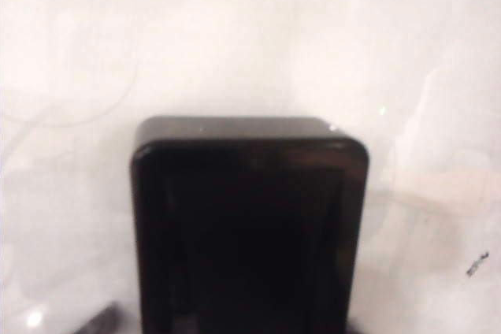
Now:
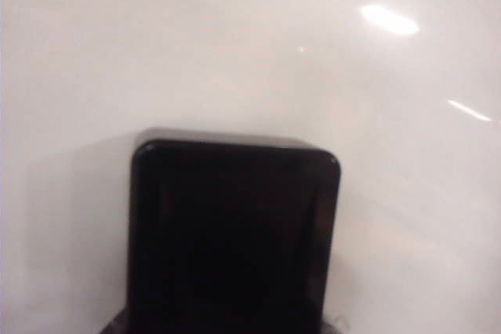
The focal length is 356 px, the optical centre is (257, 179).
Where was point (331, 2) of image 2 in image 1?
out of view
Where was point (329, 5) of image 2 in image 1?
out of view
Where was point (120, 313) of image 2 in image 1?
on the gripper
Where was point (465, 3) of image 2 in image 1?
out of view
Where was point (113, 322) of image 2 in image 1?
on the gripper
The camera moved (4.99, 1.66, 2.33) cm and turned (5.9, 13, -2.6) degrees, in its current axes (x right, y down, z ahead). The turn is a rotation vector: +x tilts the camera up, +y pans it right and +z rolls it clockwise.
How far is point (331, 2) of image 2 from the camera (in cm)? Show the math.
In image 1: out of view, so can't triangulate
Estimated depth ≈ 10.2 cm
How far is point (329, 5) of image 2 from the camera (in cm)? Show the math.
In image 1: out of view, so can't triangulate
Estimated depth ≈ 10.2 cm
